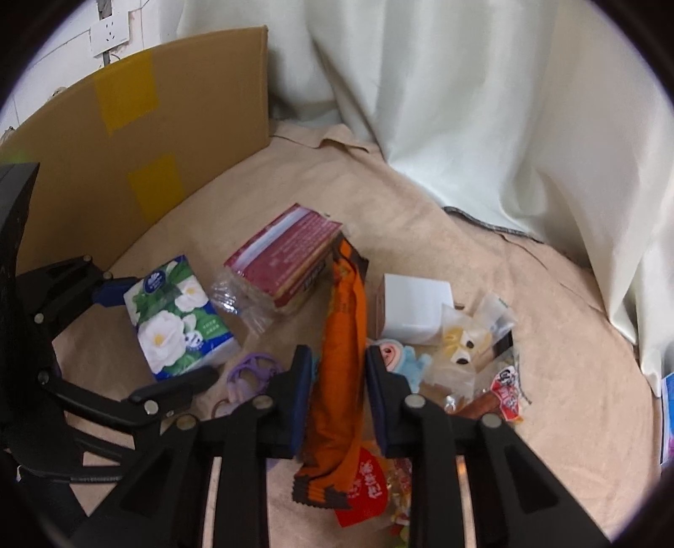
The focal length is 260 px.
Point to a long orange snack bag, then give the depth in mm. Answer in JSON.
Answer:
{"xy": [341, 337], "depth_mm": 115}

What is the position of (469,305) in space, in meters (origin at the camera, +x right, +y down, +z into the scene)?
(0.098, 0.015, 0.176)

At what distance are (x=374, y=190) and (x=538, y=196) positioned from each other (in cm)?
17.7

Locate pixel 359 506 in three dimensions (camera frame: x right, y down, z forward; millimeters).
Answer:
(10, 102, 87)

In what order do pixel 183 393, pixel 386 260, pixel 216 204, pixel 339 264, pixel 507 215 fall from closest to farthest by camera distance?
pixel 183 393
pixel 339 264
pixel 386 260
pixel 216 204
pixel 507 215

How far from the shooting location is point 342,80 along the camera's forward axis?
0.216 meters

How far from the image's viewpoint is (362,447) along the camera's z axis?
10.8 centimetres

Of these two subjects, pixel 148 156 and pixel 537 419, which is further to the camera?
pixel 148 156

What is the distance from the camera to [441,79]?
179 millimetres

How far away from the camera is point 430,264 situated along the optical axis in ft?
0.638

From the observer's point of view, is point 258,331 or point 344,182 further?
point 344,182

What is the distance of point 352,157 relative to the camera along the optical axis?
0.270 meters

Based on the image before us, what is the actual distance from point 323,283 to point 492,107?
24.2 cm

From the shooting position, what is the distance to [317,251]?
15.0cm

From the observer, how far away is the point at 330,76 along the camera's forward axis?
0.748 ft

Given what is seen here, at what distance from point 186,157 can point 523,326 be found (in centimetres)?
33.4

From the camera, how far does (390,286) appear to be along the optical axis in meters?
0.152

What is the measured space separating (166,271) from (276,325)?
0.263 ft
